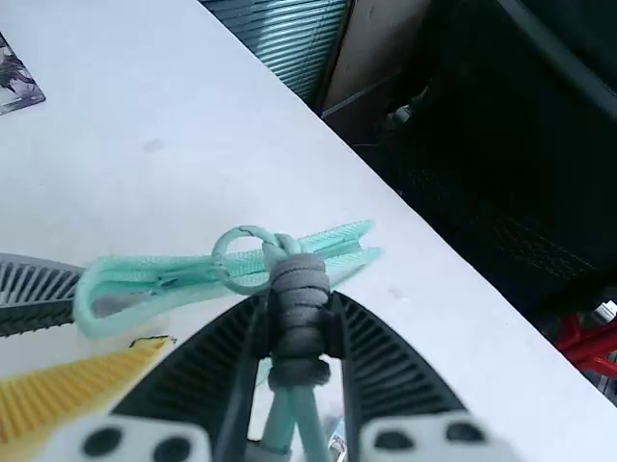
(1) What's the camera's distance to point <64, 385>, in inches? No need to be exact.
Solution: I'd estimate 6 inches.
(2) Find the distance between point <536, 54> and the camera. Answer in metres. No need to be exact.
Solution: 0.51 metres or so.
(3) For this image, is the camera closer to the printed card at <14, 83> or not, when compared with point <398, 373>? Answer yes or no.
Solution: no
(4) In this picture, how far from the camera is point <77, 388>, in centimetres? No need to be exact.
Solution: It's about 16 centimetres away.
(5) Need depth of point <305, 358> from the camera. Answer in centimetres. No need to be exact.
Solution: 12 centimetres.
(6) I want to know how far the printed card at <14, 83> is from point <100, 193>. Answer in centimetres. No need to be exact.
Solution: 15 centimetres
